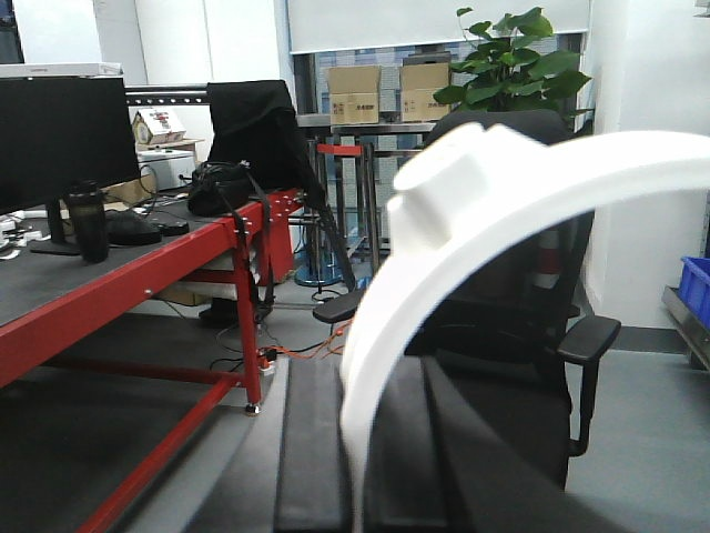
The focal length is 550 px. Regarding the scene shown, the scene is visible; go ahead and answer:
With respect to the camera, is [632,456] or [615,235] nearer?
[632,456]

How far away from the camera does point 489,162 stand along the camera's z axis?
0.263ft

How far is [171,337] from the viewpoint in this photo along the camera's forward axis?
2.747m

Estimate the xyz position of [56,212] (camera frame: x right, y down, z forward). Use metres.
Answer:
(-0.837, -0.101, 1.557)

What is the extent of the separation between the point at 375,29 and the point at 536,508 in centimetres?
343.7

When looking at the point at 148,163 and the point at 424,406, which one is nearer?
the point at 424,406

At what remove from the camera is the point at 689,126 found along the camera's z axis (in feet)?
6.616

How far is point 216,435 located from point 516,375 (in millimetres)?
1087

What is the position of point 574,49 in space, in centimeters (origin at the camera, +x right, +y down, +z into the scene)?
(117.4, -106.5, 296.2)

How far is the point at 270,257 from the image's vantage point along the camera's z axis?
2.116 meters

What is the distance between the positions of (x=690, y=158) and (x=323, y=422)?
0.065 metres

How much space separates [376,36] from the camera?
3.247 meters

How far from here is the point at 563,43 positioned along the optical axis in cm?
299.0

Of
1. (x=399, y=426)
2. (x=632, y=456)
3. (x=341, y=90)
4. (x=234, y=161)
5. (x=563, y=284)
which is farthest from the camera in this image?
(x=341, y=90)

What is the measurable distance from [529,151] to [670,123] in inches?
90.58

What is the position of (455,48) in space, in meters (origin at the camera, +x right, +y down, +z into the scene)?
(0.581, -1.153, 3.179)

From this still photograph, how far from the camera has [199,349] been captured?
2604 millimetres

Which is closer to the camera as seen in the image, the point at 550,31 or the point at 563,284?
the point at 563,284

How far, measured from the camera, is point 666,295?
2084mm

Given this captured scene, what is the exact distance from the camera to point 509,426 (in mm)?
1283

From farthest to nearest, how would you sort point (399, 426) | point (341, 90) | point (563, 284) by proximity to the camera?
point (341, 90), point (563, 284), point (399, 426)

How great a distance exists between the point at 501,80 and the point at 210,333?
74.76 inches

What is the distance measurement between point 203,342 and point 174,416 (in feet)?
1.982
